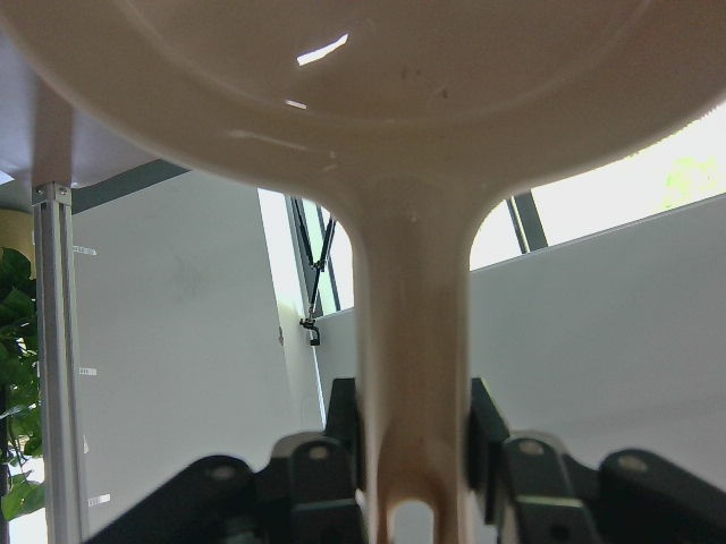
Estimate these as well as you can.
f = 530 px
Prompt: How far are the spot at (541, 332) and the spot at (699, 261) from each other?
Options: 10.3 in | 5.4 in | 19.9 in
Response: 19.9 in

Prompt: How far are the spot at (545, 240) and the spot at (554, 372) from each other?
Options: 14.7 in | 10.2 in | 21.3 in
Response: 21.3 in

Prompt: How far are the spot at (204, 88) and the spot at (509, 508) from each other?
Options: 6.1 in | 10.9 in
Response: 6.1 in

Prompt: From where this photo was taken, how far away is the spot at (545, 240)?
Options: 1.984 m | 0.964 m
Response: 1.984 m

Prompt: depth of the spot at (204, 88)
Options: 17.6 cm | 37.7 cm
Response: 17.6 cm

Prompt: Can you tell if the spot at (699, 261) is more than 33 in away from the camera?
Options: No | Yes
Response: Yes

